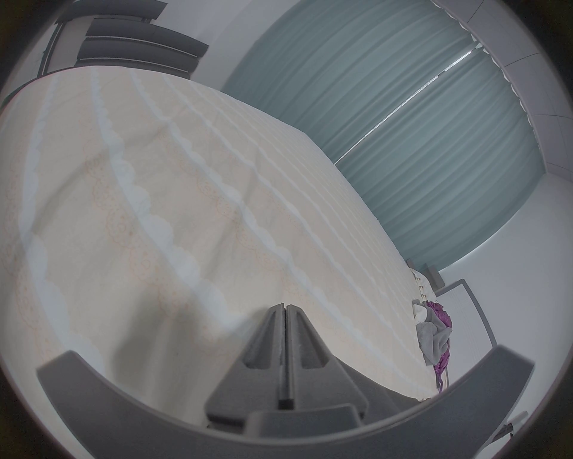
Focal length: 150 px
The additional distance from the camera to the spot at (x=295, y=191), beyond the spot at (x=154, y=294), is 8 in.
Of the spot at (x=247, y=99) and the spot at (x=299, y=331), the one farther from the camera is the spot at (x=247, y=99).
The distance from the camera to the spot at (x=251, y=238) is 5 in.
The spot at (x=394, y=220) appears at a camera distance of 52 in.
The distance from the camera to the spot at (x=332, y=122) is 47 in.
The direct distance between the spot at (x=394, y=220) and the spot at (x=247, y=99) works out to 81 in.
The Euclidean distance from the spot at (x=251, y=238) to the spot at (x=295, y=191) measures 6 in.
